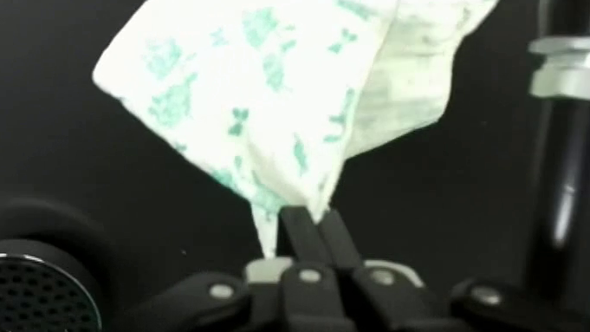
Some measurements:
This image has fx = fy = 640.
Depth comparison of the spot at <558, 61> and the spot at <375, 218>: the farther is the spot at <375, 218>.
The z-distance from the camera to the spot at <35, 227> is 34.7 centimetres.
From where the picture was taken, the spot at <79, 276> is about 32.7 centimetres away.
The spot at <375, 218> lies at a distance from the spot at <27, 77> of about 20.2 centimetres.
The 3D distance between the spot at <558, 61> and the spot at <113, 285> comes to 28.4 centimetres.
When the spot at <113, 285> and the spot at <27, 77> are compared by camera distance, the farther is the spot at <113, 285>.
